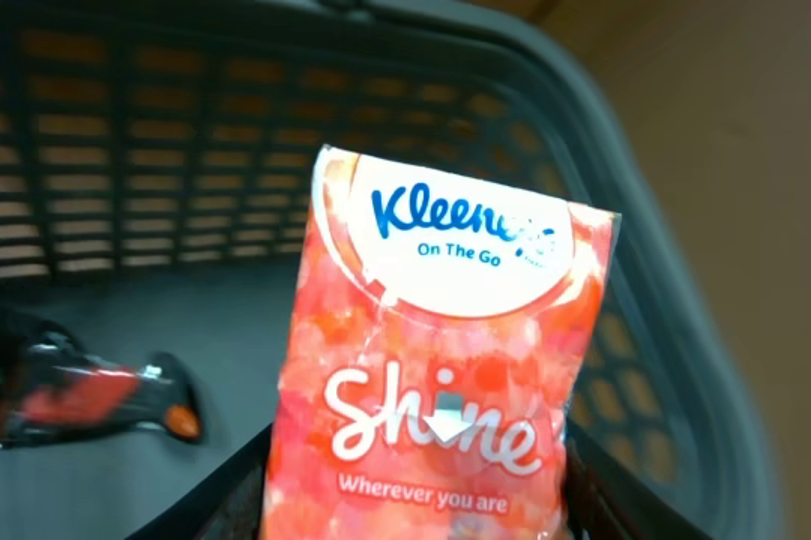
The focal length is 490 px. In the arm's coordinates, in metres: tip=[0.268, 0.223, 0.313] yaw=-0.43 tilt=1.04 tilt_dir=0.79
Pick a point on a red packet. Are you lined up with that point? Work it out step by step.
Red packet: pixel (451, 279)
Spot straight below the gripper: (419, 443)
Gap right in the picture ~ -0.011 m (as if seen from straight overhead; perspective puts the point's pixel right of the landing spot)
Gap up in the picture ~ 0.020 m
Picture right, in the arm's axes = (cos(yaw), sin(yaw)) = (cos(-0.43), sin(-0.43)) = (0.909, -0.417)
Picture up, in the arm's axes = (-sin(yaw), cos(yaw)) = (0.417, 0.909)
Move = gap right * picture right + gap up * picture up = -0.011 * (0.909, -0.417) + 0.020 * (0.417, 0.909) = (-0.002, 0.023) m
Target = tip + move = (0.268, 0.223) + (-0.002, 0.023) = (0.266, 0.246) m
Distance to move = sqrt((-0.002)**2 + 0.023**2) = 0.023 m
Lined up (within 0.02 m)? 0.023 >= 0.02, so no
